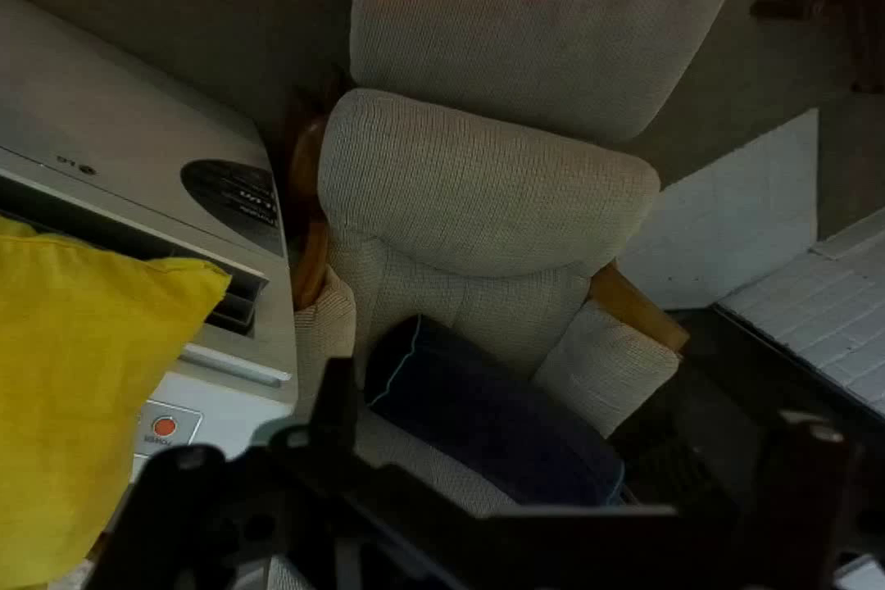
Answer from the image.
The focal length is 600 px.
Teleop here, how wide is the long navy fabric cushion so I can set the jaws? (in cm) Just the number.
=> 16.1
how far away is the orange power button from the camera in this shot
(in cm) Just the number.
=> 47.9
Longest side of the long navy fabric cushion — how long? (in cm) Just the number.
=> 46.7
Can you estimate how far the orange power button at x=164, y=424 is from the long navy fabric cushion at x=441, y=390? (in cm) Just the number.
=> 48.3
